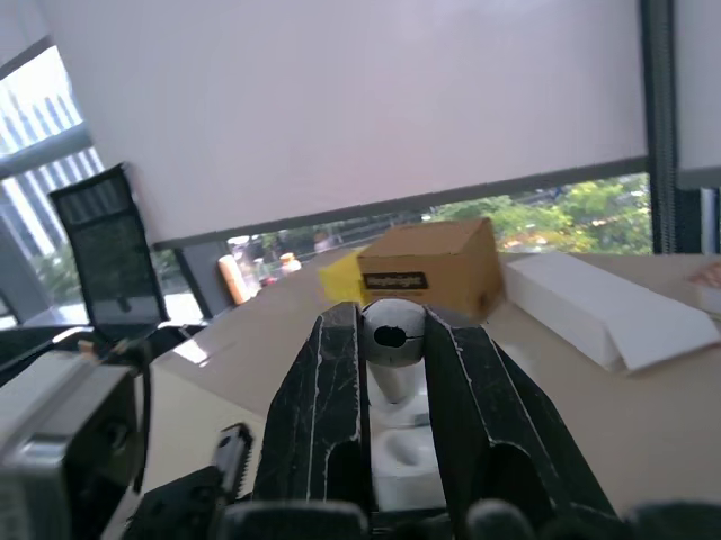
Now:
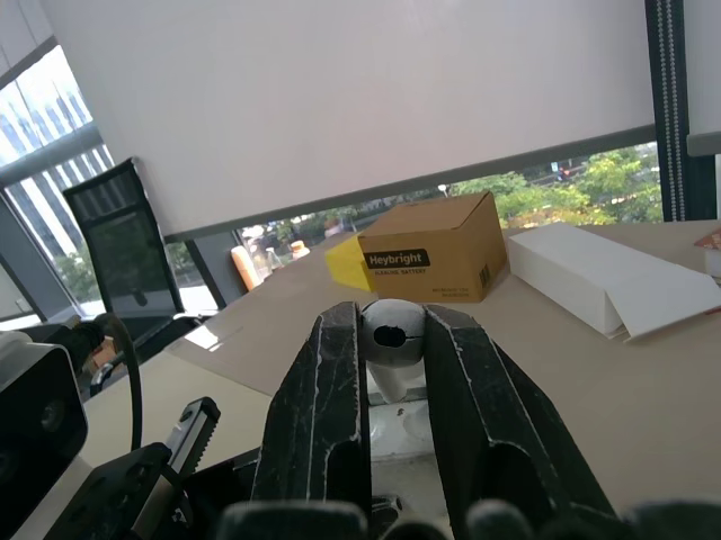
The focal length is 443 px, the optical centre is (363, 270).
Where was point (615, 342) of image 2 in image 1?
[614, 374]
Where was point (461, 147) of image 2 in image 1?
[456, 169]
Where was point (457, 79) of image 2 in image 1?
[455, 102]
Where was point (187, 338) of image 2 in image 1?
[176, 351]
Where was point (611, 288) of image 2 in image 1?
[610, 321]
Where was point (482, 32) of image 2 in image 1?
[482, 58]
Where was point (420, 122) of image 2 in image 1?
[417, 142]
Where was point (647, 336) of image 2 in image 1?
[645, 370]
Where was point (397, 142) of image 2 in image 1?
[392, 160]
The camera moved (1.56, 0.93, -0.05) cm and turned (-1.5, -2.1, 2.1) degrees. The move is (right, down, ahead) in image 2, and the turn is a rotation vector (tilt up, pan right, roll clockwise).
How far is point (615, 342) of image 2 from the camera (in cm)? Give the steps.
Same point in image 1: (614, 374)
Lens distortion: small
With the camera's turn undone = (614, 374) rotated by (1.5, 2.1, -2.1) degrees = (638, 354)
Shift in x = 638 - 615 = 23 px
Pixels from centre = 638 - 363 = 275 px
Depth = (focal length * move right - pixels from centre * move ahead) / shift = (443 * 1.56 - 275 * (-0.05)) / 23 = (691.08 - (-13.75)) / 23 = 704.83 / 23 = 30.6 cm
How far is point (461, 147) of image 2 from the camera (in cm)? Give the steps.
Same point in image 1: (456, 169)
Lens distortion: small
With the camera's turn undone = (456, 169) rotated by (1.5, 2.1, -2.1) degrees = (470, 152)
Shift in x = 470 - 461 = 9 px, too small to triangulate
Depth by eye: about 80.0 cm
